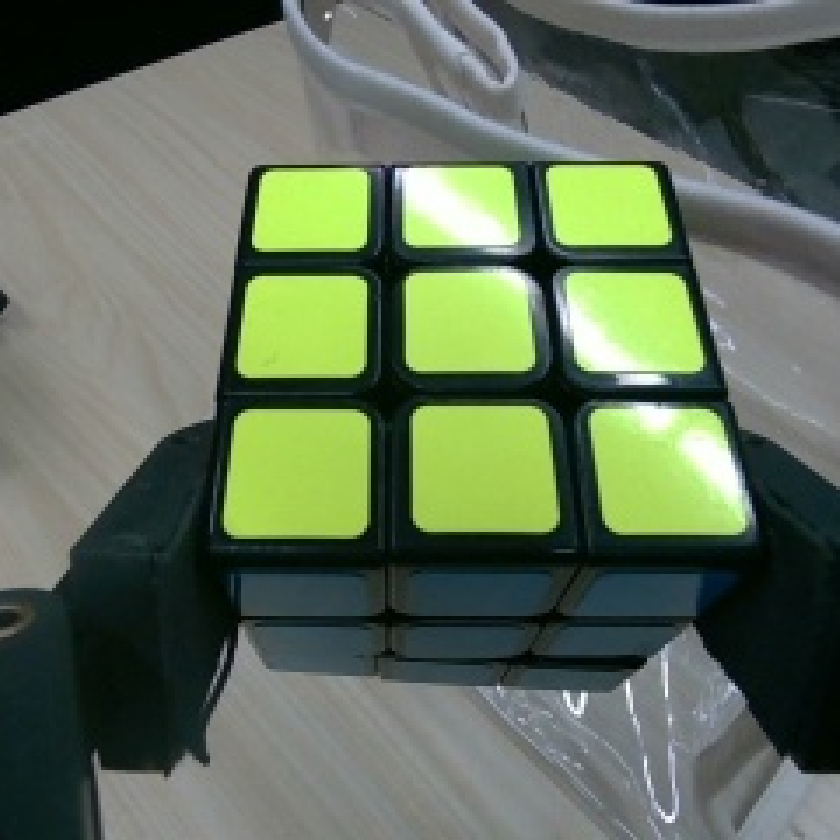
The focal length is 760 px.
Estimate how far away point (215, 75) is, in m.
0.523
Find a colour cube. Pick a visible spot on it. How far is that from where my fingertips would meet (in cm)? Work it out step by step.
Where the fingertips would meet: pixel (454, 463), depth ≈ 11.2 cm
Colour cube: pixel (484, 523), depth ≈ 7.6 cm
Ahead = object depth - fingertip depth = 7.6 - 11.2 = -3.6 cm
Right of the fingertips ≈ 0.0 cm
Down from the fingertips ≈ 0.4 cm
Distance = √(ahead² + right² + down²) = √((-3.6)² + 0.0² + 0.4²) = 3.6 cm
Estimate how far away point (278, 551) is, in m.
0.075
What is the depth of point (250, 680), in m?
0.260
